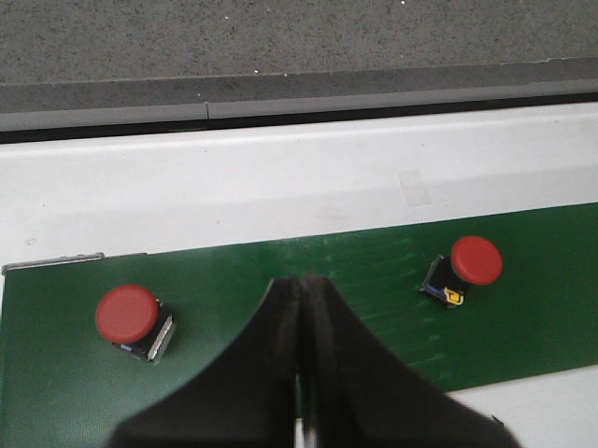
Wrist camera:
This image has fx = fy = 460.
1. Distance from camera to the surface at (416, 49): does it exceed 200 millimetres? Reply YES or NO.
YES
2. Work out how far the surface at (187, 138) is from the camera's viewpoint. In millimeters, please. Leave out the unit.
522
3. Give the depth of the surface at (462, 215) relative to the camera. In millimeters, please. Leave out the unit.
512
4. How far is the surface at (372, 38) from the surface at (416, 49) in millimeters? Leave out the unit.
48
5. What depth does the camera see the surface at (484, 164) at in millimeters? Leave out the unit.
547
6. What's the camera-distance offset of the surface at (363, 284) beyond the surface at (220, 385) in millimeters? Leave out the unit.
329
